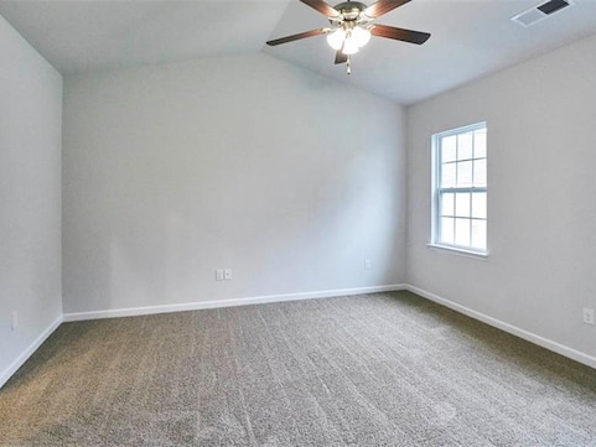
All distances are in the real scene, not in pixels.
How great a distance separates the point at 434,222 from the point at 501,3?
2.53 meters

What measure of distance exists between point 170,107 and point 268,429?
134 inches

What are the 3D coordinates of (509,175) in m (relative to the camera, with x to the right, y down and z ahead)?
(1.97, -0.45, 3.47)

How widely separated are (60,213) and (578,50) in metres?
4.77

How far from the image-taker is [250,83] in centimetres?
438

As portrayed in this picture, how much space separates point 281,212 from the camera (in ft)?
14.9

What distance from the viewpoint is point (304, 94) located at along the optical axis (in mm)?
4594

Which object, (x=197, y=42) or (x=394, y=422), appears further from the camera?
(x=197, y=42)

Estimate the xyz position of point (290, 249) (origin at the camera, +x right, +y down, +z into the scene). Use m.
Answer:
(-0.09, 0.32, 4.59)

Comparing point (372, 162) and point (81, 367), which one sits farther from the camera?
point (372, 162)

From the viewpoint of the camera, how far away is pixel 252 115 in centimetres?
439

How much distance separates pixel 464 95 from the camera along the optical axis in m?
3.99

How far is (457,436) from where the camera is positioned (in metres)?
1.98

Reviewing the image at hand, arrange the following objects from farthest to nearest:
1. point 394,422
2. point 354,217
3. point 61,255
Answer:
point 354,217 → point 61,255 → point 394,422

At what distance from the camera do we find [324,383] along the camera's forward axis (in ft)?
8.40

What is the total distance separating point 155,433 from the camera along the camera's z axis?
202 centimetres

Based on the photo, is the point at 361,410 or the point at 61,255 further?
the point at 61,255

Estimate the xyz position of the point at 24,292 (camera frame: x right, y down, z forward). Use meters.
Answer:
(-2.14, 0.54, 2.90)

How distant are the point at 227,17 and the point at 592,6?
272 cm

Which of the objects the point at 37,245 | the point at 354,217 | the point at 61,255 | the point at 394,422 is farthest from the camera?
the point at 354,217

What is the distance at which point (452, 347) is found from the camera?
3.17 metres

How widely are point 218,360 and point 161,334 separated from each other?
2.82 feet

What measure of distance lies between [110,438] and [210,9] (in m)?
3.12
